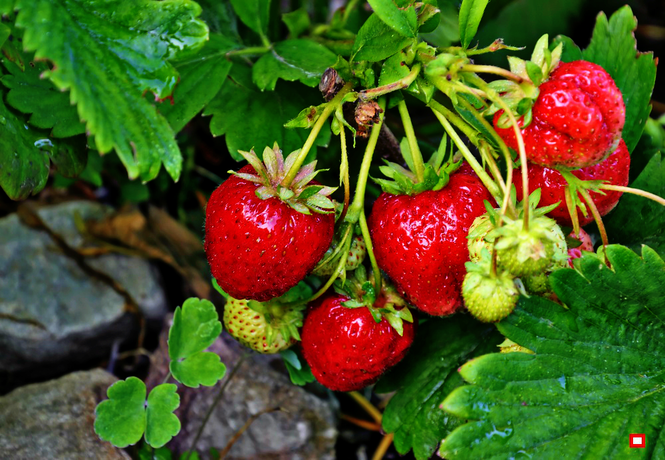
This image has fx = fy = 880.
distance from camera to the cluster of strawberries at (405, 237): 21 cm
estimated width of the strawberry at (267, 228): 3 cm
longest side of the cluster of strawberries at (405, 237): 10 cm
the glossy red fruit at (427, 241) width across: 3 cm
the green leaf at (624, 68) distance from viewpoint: 25 cm
